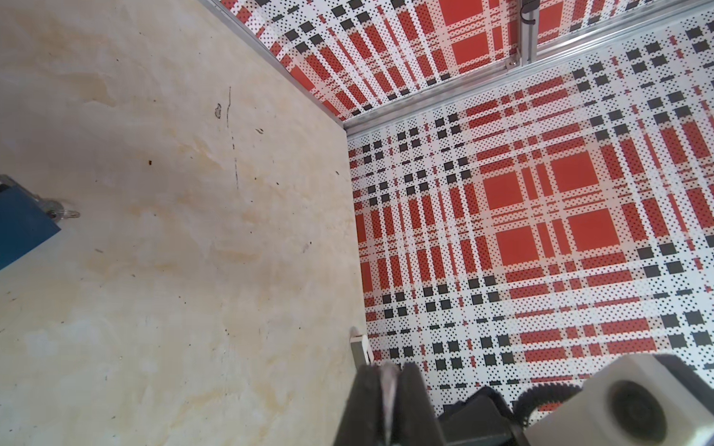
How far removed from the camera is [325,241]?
24.33 inches

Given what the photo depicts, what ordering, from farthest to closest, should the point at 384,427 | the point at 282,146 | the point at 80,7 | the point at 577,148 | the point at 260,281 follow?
the point at 577,148
the point at 282,146
the point at 260,281
the point at 80,7
the point at 384,427

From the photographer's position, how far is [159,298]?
333mm

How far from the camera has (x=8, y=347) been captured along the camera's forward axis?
0.796 feet

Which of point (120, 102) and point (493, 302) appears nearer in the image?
point (120, 102)

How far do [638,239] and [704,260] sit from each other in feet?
0.315

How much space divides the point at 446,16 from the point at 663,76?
1.451 feet

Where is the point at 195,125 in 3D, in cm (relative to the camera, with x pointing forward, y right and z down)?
(40.6, -19.4, -11.2)

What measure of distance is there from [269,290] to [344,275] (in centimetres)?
21.2

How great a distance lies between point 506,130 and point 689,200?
0.344 metres

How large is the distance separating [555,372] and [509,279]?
0.558 feet

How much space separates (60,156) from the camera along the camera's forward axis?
28.4 cm

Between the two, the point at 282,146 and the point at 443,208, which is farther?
the point at 443,208

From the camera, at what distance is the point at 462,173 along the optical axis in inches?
28.16

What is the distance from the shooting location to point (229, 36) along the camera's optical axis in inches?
19.22

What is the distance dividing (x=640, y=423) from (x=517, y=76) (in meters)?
0.725

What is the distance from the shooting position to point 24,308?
0.252 metres

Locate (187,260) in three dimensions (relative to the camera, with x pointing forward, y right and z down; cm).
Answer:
(36.5, -17.8, 3.6)

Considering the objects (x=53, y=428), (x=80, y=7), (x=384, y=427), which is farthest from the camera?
(x=80, y=7)

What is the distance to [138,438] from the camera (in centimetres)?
29.7

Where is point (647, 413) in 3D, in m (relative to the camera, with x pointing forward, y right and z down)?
(0.119, 0.113, 0.069)

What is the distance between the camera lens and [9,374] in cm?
24.1
